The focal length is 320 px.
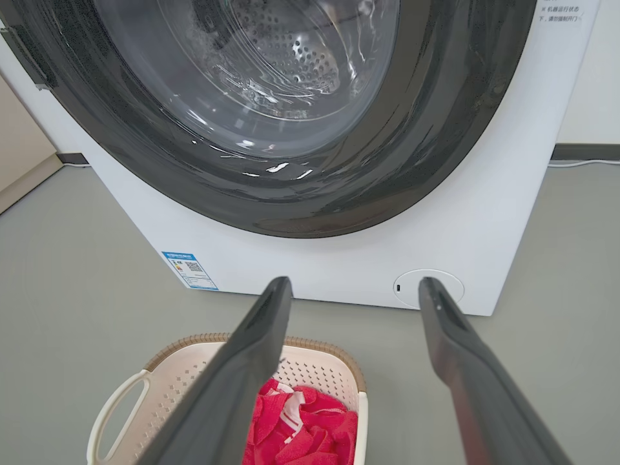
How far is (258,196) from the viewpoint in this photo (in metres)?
0.391

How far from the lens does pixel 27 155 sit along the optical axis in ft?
3.968

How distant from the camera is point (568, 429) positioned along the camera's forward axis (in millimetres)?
329

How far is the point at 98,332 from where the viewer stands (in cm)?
65.5

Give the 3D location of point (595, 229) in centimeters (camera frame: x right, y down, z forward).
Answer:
(59.1, -1.0, 57.8)

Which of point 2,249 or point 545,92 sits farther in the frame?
point 2,249

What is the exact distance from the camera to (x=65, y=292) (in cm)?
77.9

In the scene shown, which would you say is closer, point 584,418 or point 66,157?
point 584,418

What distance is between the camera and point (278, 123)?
370 mm

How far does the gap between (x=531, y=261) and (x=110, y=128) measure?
0.695 meters

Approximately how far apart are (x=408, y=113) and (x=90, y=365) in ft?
2.222

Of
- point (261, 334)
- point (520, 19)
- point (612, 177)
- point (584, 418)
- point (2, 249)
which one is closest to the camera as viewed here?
point (261, 334)

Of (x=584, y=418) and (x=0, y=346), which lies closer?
(x=584, y=418)

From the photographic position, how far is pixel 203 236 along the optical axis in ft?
1.718

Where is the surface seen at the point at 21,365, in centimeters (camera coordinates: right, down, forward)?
(-55.6, 25.7, 63.0)

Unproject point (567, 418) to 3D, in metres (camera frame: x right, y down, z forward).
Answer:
(0.328, 0.237, 0.339)

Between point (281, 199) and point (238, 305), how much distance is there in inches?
12.54

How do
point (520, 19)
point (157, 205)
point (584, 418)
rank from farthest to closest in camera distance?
point (157, 205)
point (584, 418)
point (520, 19)

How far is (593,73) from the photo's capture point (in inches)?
23.85

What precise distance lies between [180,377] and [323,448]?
0.213 meters

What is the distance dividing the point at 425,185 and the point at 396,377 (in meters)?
0.299

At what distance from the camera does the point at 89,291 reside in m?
0.762

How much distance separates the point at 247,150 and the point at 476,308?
383mm
